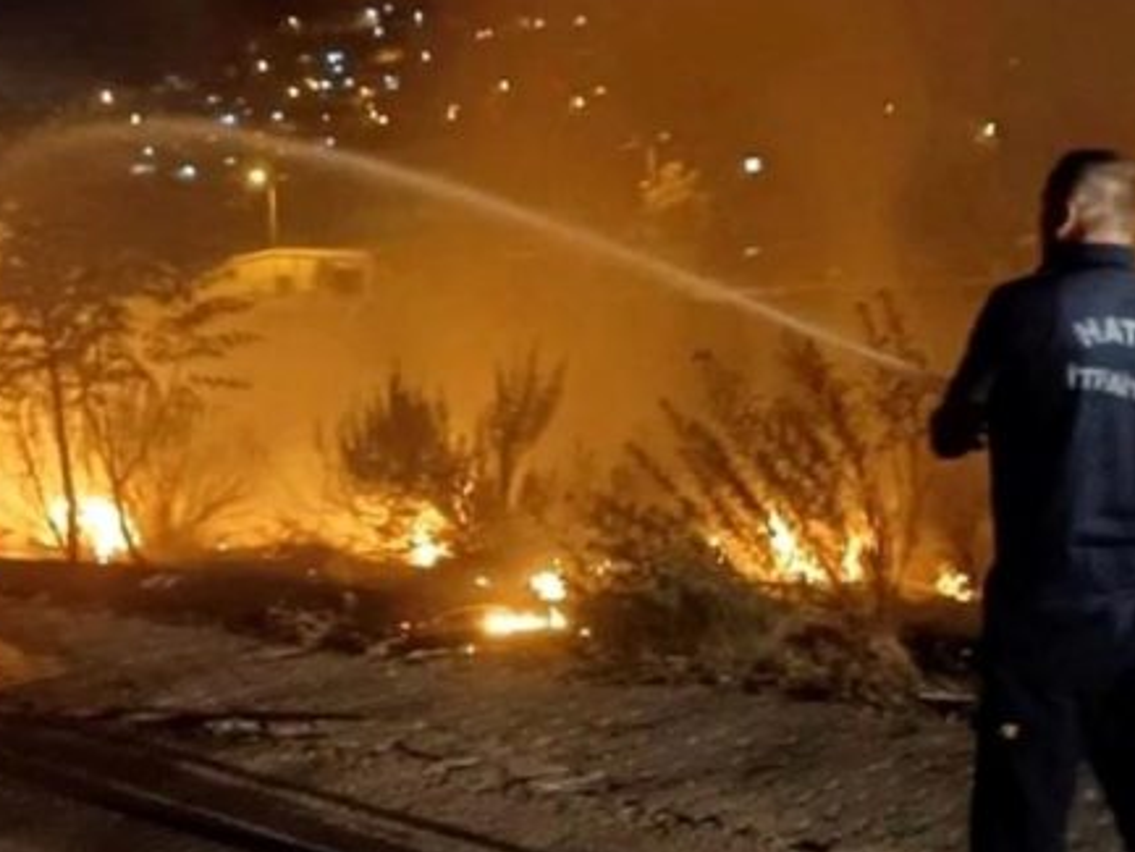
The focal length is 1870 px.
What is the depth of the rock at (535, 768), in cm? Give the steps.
Endpoints: (502, 760), (568, 770)
True span ≈ 19.0 cm
Apparent span = √((568 − 502)² + (770 − 760)²) = 67 px
Distance = focal length × true span / apparent span = 1870 × 19.0 / 67 = 530.3 cm
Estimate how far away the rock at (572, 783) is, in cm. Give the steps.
Endpoints: (529, 786), (606, 779)
True span ≈ 21.5 cm
Apparent span = √((606 − 529)² + (786 − 779)²) = 77 px
Distance = focal length × true span / apparent span = 1870 × 21.5 / 77 = 522.1 cm
